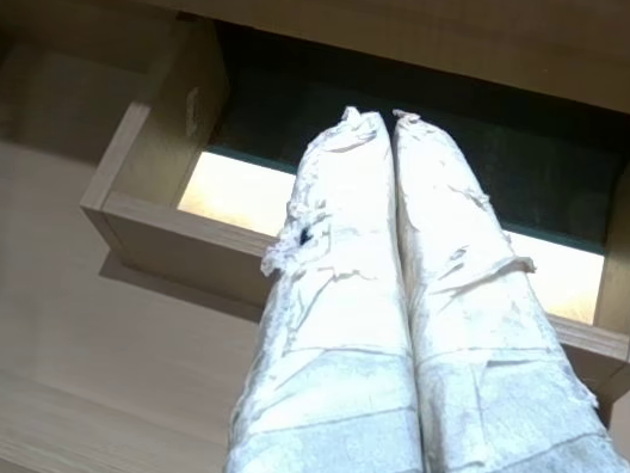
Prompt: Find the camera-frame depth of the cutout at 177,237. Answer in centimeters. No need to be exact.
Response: around 54 centimeters

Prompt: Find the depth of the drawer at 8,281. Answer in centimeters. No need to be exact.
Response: around 65 centimeters

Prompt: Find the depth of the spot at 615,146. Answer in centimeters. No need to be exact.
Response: around 69 centimeters

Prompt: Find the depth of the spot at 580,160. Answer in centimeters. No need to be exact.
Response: around 70 centimeters

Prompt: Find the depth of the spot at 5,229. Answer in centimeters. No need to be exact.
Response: around 67 centimeters

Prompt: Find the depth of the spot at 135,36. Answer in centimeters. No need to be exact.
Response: around 66 centimeters

